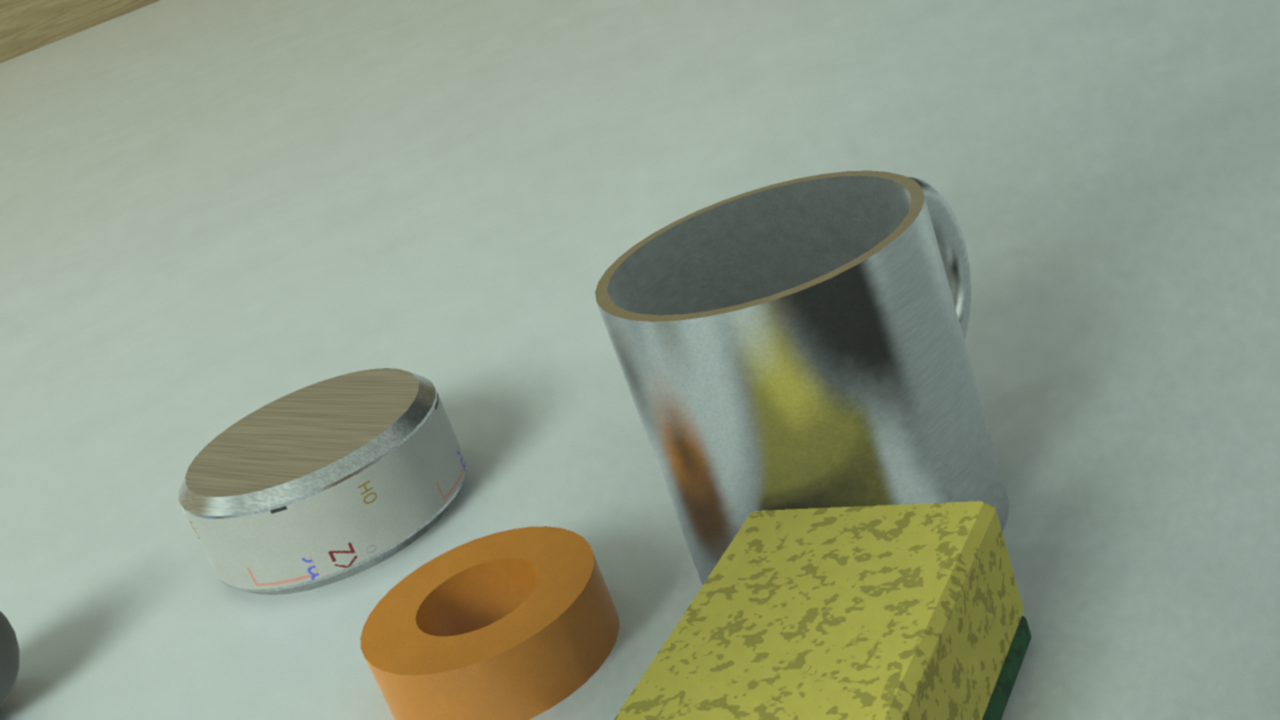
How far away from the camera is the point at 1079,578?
0.331 meters

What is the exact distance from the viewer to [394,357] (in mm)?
617

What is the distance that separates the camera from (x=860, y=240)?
37.8 cm

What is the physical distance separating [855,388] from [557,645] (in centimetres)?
9.3

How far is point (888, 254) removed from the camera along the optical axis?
12.61 inches

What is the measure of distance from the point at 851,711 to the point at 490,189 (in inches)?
23.12

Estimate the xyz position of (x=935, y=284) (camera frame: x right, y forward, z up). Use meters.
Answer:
(0.065, 0.335, 0.017)

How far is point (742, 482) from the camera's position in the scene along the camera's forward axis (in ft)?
1.098

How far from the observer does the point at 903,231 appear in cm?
32.4

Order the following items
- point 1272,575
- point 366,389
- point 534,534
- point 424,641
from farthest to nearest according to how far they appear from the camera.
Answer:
point 366,389
point 534,534
point 424,641
point 1272,575

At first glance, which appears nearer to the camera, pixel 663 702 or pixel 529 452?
pixel 663 702

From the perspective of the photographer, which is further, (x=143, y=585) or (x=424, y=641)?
(x=143, y=585)

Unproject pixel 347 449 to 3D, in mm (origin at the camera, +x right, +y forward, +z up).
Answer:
(-85, 445, -26)

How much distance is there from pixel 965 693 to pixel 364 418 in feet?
0.773

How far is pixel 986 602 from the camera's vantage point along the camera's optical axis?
11.64 inches

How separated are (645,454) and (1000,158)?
21.9cm

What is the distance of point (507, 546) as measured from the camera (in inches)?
15.42
